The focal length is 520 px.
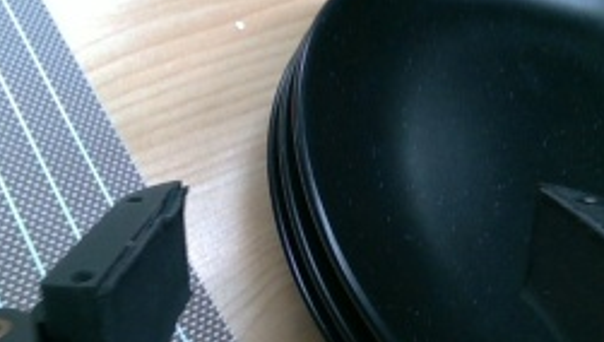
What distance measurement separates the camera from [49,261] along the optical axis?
151 mm

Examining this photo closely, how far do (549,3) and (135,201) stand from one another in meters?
0.202

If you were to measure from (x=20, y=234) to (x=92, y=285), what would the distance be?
0.337 feet

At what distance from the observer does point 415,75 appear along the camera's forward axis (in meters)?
0.188

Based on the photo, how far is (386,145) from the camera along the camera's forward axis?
0.557 ft

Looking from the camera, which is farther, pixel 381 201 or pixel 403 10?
pixel 403 10

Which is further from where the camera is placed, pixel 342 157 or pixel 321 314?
pixel 342 157

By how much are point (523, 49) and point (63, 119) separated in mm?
177

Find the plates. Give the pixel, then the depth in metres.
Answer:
(525, 140), 0.196 metres

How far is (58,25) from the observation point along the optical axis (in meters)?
0.198

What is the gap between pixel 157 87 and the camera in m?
0.195

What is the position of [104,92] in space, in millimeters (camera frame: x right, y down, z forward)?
(-70, -28, 188)

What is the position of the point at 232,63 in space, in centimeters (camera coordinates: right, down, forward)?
(-2.8, -4.3, 21.1)

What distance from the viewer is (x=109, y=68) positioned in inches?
7.63

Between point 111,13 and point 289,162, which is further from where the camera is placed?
point 111,13

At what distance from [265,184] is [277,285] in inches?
1.48

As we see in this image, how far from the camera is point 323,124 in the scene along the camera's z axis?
152 mm

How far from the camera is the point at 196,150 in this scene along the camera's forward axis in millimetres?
185
